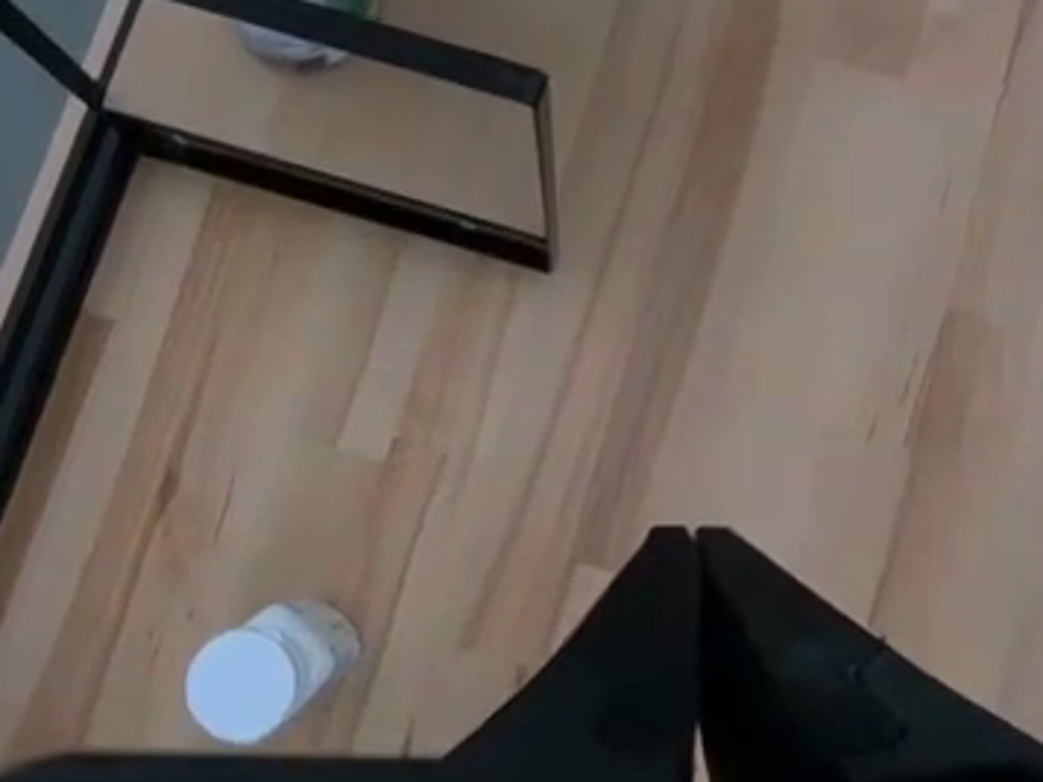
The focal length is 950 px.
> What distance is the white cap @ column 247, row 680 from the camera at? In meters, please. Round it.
It's about 0.33 meters away.
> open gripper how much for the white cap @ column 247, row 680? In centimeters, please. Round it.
About 4 centimeters.
